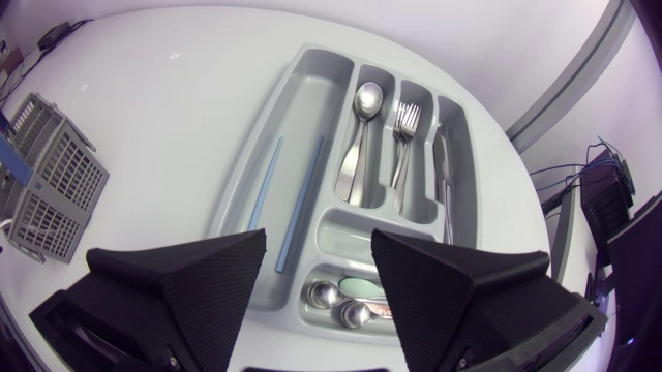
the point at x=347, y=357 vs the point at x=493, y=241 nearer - the point at x=347, y=357
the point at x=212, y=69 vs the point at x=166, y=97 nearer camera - the point at x=166, y=97
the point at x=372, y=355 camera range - 7.3 inches
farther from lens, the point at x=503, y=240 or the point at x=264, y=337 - the point at x=503, y=240
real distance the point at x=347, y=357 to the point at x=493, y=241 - 10.8 inches
